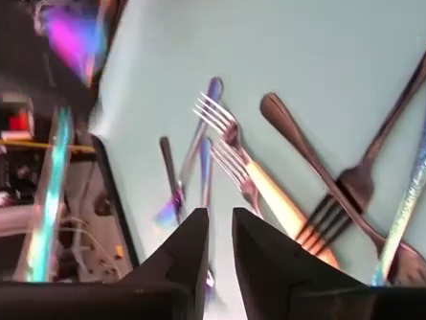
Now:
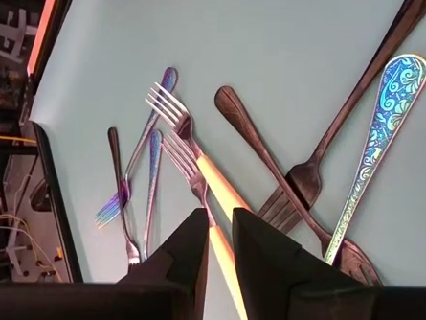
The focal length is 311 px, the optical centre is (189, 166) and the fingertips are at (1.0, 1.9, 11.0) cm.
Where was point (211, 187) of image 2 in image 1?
[261, 192]
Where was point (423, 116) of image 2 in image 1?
out of view
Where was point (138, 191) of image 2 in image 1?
[191, 196]
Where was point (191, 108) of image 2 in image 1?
[238, 116]
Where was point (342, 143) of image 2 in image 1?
[393, 146]
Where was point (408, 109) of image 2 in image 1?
out of view
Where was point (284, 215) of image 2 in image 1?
[336, 219]
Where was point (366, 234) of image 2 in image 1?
[423, 238]
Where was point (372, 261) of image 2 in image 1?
out of view
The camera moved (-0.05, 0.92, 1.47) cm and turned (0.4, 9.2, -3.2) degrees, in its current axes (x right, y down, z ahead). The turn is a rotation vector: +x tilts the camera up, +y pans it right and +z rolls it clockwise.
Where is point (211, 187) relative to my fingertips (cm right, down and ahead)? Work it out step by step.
In image 1: (261, 192)
Lens distortion: small
Corrected for the turn = (261, 192) rotated by (-0.4, -9.2, 3.2) degrees = (208, 196)
Shift in y = 196 - 187 = 9 px, too small to triangulate
Estimated depth ≈ 24.8 cm
Right of the camera = (x - centre x) × depth / focal length = (211 - 189) × 24.8 / 311 = 1.8 cm
Down from the camera = (y - centre y) × depth / focal length = (187 - 166) × 24.8 / 311 = 1.7 cm
From the fingertips = (right, down, depth) - fingertips = (1.8, 1.7, 24.8) - (1.0, 1.9, 11.0) = (0.8, -0.2, 13.8) cm
If I closed now, would that point be between the fingertips? no
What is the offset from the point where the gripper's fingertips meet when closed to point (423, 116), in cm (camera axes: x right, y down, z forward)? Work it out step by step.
In image 1: out of view, so can't triangulate
Estimated depth ≈ 15.1 cm
Right of the camera = (x - centre x) × depth / focal length = (423 - 189) × 15.1 / 311 = 11.4 cm
Down from the camera = (y - centre y) × depth / focal length = (116 - 166) × 15.1 / 311 = -2.4 cm
From the fingertips = (right, down, depth) - fingertips = (11.4, -2.4, 15.1) - (1.0, 1.9, 11.0) = (10.4, -4.3, 4.1) cm
If I closed now, would that point be between the fingertips? no
